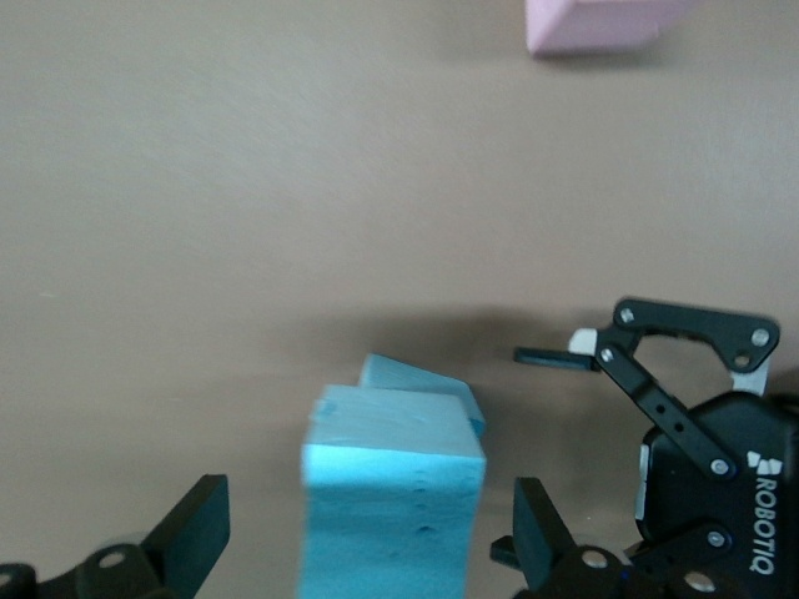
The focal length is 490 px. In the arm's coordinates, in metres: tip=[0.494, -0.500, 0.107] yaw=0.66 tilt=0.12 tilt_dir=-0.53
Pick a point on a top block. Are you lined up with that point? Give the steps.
Top block: pixel (393, 493)
Spot straight below the gripper: (373, 487)
Offset right in the picture ≈ 0.006 m
Offset up in the picture ≈ 0.008 m
Picture right, in the arm's axes = (cos(yaw), sin(yaw)) = (cos(0.66), sin(0.66)) = (0.790, 0.613)
Picture up, in the arm's axes = (-sin(yaw), cos(yaw)) = (-0.613, 0.790)
Move = offset right × picture right + offset up × picture up = 0.006 × (0.790, 0.613) + 0.008 × (-0.613, 0.790) = (0.000, 0.010) m
Target = tip + move = (0.494, -0.500) + (0.000, 0.010) = (0.494, -0.490) m
Length of the move = √(0.000² + 0.010²) = 0.010 m
Lined up (within 0.02 m)? 0.010 < 0.02, so yes
